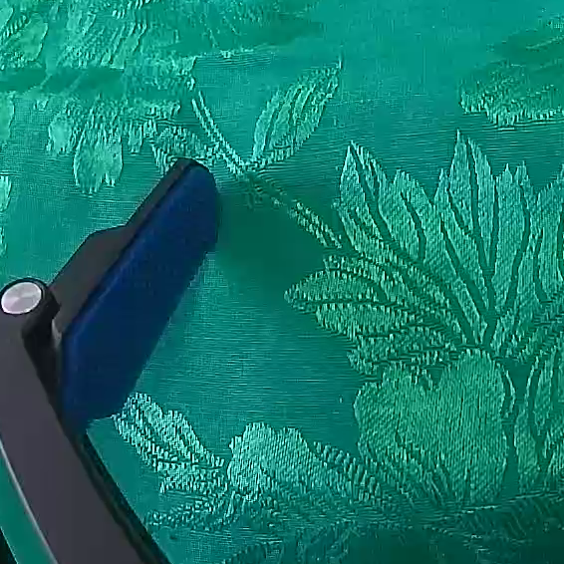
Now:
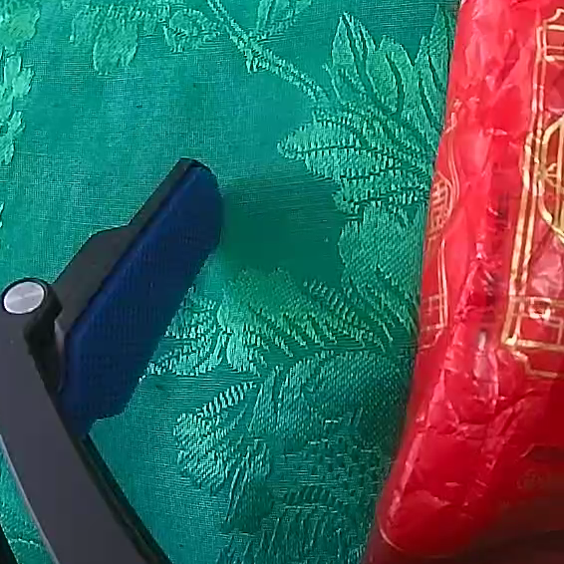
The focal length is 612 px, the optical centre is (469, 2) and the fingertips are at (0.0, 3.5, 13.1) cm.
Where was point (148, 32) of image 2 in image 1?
[134, 149]
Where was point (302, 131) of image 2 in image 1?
[312, 280]
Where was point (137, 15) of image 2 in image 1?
[119, 126]
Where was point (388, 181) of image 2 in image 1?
[409, 340]
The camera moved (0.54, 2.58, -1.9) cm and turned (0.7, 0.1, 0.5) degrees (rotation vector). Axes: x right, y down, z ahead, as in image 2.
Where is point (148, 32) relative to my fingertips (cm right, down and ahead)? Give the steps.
In image 1: (134, 149)
Lens distortion: too large to triangulate
Depth: about 13.1 cm
Right of the camera: about -7.6 cm
Down from the camera: about 0.7 cm
Offset = (right, down, depth) - fingertips = (-7.6, 0.7, 13.1) - (0.0, 3.5, 13.1) = (-7.6, -2.8, 0.0) cm
Between the fingers? no
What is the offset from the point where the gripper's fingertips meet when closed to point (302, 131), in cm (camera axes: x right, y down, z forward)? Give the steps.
In image 1: (312, 280)
Lens distortion: too large to triangulate
Depth: about 11.7 cm
Right of the camera: about -3.3 cm
Down from the camera: about 2.6 cm
Offset = (right, down, depth) - fingertips = (-3.3, 2.6, 11.7) - (0.0, 3.5, 13.1) = (-3.3, -0.9, -1.4) cm
Between the fingers? maybe
